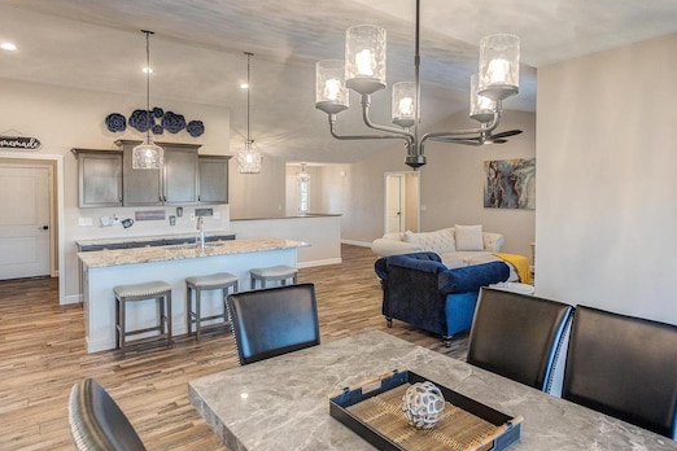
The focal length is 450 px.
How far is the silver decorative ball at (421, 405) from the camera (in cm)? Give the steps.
Edge pixels: (424, 381), (424, 429)
True size ≈ 14.2 cm
Size in the image = 429 - 381 = 48 px
Distance from the camera = focal length × true size / size in the image = 450 × 14.2 / 48 = 133.1 cm
